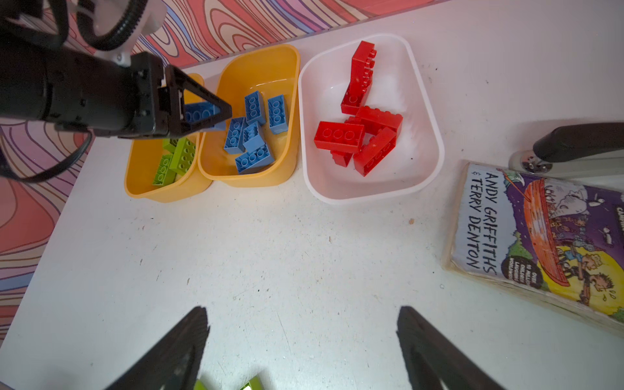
### A hand reaching in from which edge of the photo is more likely to knock the white plastic tub near <410, 167>, right or left? Format: JSON
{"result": "right"}

### Which side of the frame should the arm head for if it wants to touch the white plastic tub near <410, 167>: right or left? Format: JSON
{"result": "right"}

